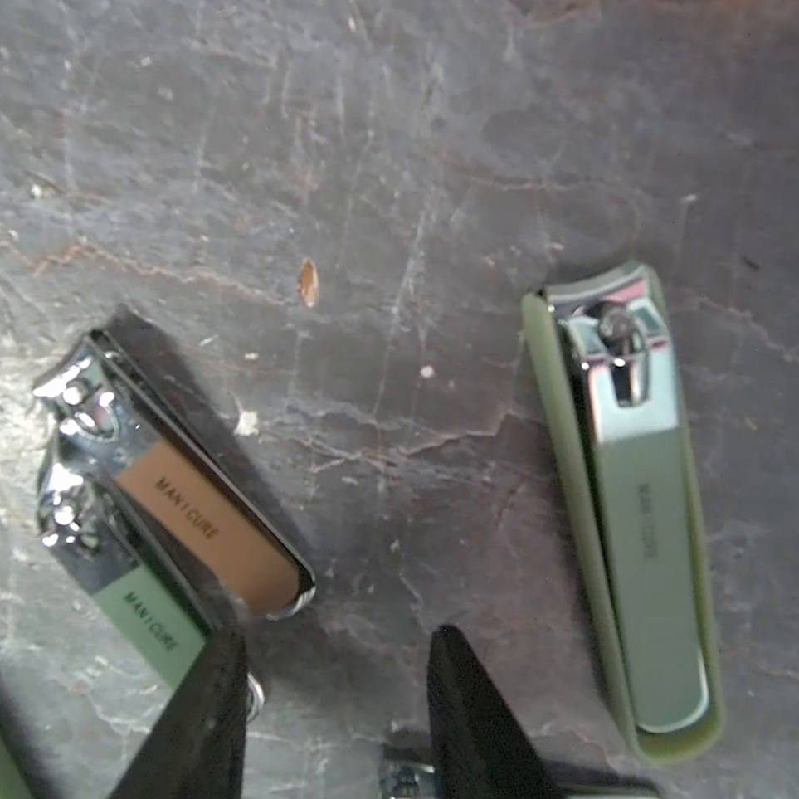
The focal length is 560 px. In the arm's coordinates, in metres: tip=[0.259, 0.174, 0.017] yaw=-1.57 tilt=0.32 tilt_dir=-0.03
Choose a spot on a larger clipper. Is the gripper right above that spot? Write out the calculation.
Larger clipper: pixel (133, 449)
Where the gripper would land: (342, 640)
Gap right in the image: about -0.033 m
Gap up in the image: about 0.038 m
Image right, in the arm's axes = (cos(yaw), sin(yaw)) = (cos(-1.57), sin(-1.57)) = (0.001, -1.000)
Image up, in the arm's axes = (-sin(yaw), cos(yaw)) = (1.000, 0.001)
Move = gap right * image right + gap up * image up = -0.033 * (0.001, -1.000) + 0.038 * (1.000, 0.001) = (0.038, 0.033) m
Goal = tip + move = (0.259, 0.174) + (0.038, 0.033) = (0.297, 0.207) m
Length of the move = sqrt(0.038^2 + 0.033^2) = 0.050 m
Lined up (within 0.02 m)? 0.050 >= 0.02, so no
